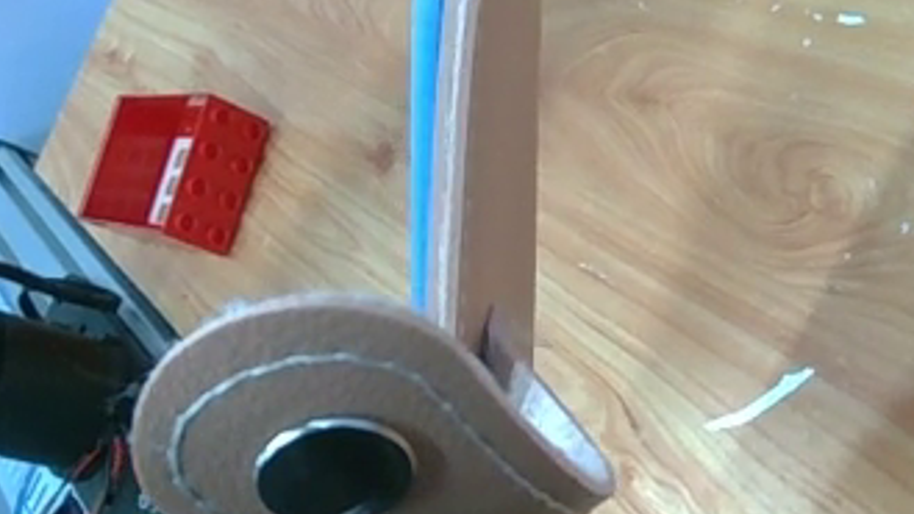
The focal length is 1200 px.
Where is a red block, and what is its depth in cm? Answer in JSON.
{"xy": [179, 159], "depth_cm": 51.1}
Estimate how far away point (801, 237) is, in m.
0.313
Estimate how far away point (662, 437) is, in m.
0.327
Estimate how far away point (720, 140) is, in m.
0.341
